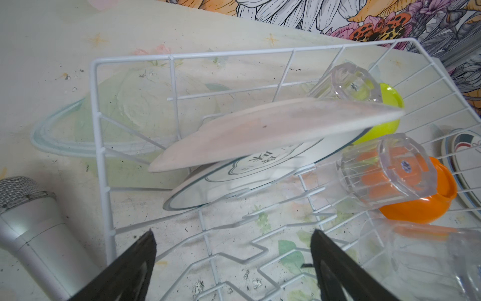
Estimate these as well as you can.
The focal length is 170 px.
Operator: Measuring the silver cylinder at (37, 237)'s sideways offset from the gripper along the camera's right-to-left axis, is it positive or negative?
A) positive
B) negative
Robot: A)
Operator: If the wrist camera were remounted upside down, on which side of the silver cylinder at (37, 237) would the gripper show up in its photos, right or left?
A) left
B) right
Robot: A)
